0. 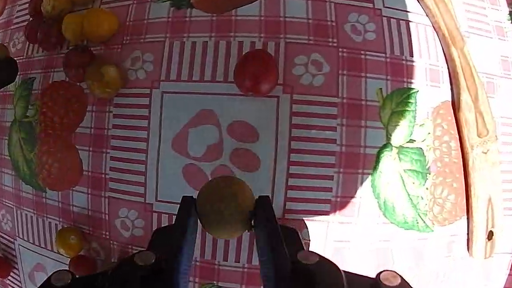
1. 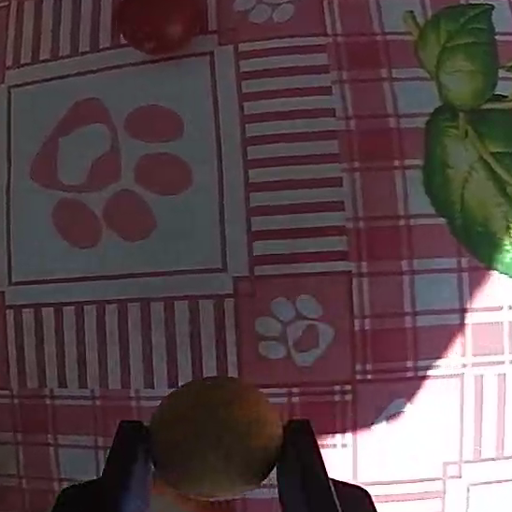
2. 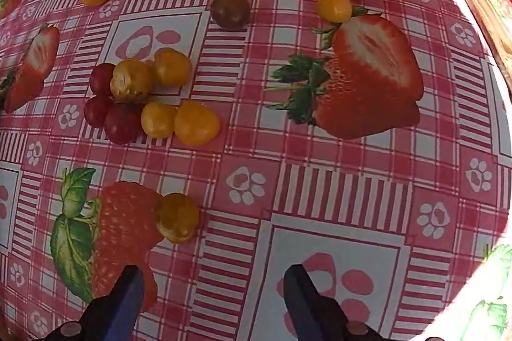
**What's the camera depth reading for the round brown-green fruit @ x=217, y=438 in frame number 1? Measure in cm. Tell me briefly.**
Its depth is about 11.0 centimeters.

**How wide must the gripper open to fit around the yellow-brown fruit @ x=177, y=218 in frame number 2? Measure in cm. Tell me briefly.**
Looks like 2.0 centimeters.

